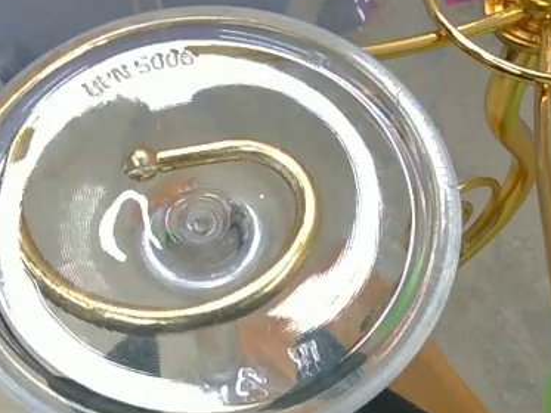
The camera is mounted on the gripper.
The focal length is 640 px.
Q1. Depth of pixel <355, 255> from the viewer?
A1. About 8.5cm

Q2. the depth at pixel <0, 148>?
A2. About 9.0cm

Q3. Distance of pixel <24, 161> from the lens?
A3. About 8.9cm

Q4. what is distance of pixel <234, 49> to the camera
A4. About 9.9cm

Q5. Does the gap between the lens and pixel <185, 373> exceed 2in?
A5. Yes

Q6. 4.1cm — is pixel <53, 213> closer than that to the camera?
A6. No

